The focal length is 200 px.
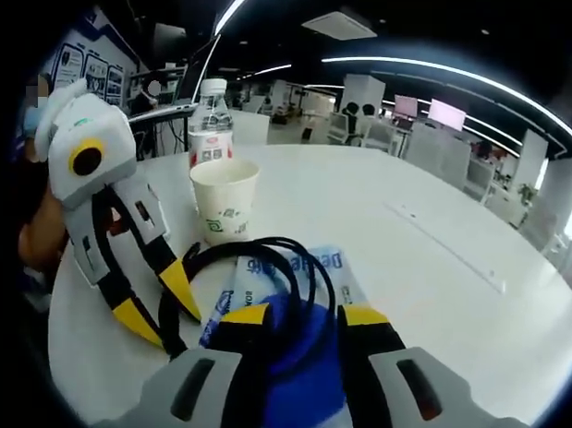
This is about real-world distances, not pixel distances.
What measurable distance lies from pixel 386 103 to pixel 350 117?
2198mm

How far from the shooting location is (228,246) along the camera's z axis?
19.5cm

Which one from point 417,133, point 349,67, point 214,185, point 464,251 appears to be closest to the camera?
point 214,185

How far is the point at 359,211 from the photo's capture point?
0.321 meters

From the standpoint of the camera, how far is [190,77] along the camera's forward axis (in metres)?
0.514

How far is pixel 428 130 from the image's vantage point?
985 mm

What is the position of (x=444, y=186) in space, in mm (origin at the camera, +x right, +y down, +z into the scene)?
(651, -120, 607)

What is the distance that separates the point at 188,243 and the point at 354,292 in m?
0.191

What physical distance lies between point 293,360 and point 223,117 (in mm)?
247

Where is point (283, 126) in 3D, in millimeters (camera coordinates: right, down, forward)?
(-100, -2311, 4826)

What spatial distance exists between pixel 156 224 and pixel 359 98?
5.443m

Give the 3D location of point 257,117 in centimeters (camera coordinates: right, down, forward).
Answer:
(-32.1, -103.9, 191.5)

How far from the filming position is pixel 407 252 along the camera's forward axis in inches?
9.30

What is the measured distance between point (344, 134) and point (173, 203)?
3.388 meters

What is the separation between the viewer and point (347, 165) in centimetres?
56.8

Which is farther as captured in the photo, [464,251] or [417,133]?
[417,133]

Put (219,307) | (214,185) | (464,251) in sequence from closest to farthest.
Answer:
(219,307), (214,185), (464,251)

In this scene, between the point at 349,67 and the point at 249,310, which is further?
the point at 349,67

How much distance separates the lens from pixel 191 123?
19.6 centimetres

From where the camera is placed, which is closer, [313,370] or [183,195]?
[313,370]

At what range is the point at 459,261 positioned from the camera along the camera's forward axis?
0.722ft

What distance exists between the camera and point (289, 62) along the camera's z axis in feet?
13.907

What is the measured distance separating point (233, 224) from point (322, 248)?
0.313 feet
